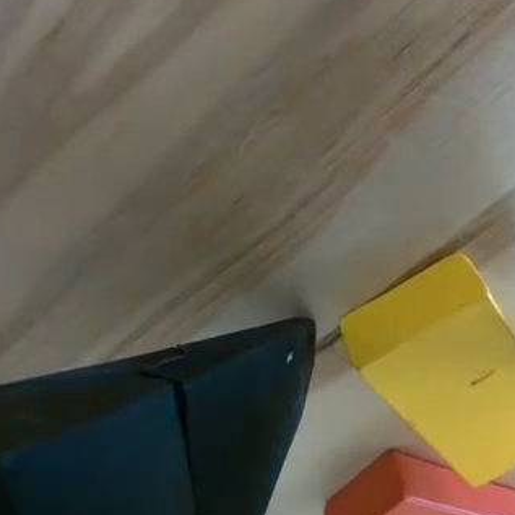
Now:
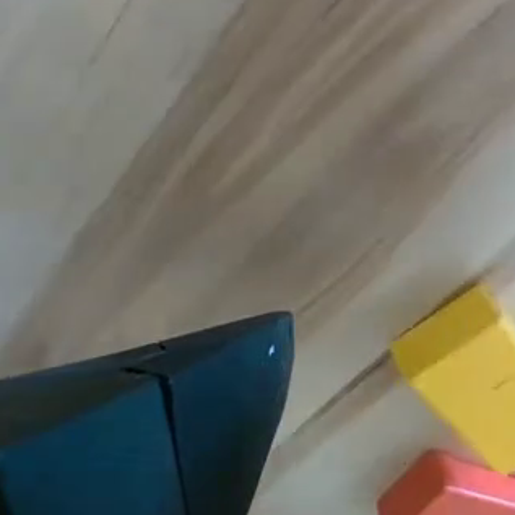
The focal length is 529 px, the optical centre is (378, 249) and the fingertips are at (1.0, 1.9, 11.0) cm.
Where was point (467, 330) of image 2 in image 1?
[440, 311]
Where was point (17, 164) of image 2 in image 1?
out of view
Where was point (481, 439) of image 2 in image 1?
[450, 447]
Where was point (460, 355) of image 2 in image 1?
[429, 339]
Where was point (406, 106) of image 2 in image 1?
out of view
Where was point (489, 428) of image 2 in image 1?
[464, 434]
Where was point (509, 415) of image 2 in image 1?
[489, 419]
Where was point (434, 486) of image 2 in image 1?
[392, 497]
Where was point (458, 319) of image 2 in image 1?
[430, 294]
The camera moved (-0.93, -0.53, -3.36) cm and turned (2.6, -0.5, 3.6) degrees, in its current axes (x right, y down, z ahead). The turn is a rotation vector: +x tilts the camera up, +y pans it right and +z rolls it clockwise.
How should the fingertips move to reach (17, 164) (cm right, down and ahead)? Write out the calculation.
Same point in image 1: out of view, so can't triangulate
Estimated depth ≈ 9.8 cm
Right of the camera = (x − centre x) × depth ÷ focal length = (17 − 378) × 9.8 ÷ 529 = -6.7 cm
Down from the camera = (y − centre y) × depth ÷ focal length = (164 − 249) × 9.8 ÷ 529 = -1.6 cm
From the fingertips = (right, down, depth) − fingertips = (-6.7, -1.6, 9.8) − (1.0, 1.9, 11.0) = (-7.7, -3.5, -1.2) cm
Between the fingers? no
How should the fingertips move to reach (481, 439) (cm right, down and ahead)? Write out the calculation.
Same point in image 1: (450, 447)
Lens distortion: small
Without the rotation = (450, 447) rotated by (-2.6, 0.5, -3.6) degrees = (469, 470)
Parallax in y = 470 − 439 = 31 px
Pixels from centre = 470 − 249 = 221 px
Depth = (focal length × move down − pixels from centre × move ahead) ÷ parallax = (529 × (-0.53) − 221 × (-3.36)) ÷ 31 = (-280.37 − (-742.56)) ÷ 31 = 462.19 ÷ 31 = 14.9 cm
Right of the camera = (x − centre x) × depth ÷ focal length = (481 − 378) × 14.9 ÷ 529 = 2.9 cm
Down from the camera = (y − centre y) × depth ÷ focal length = (439 − 249) × 14.9 ÷ 529 = 5.4 cm
From the fingertips = (right, down, depth) − fingertips = (2.9, 5.4, 14.9) − (1.0, 1.9, 11.0) = (1.9, 3.5, 3.9) cm
Between the fingers? no
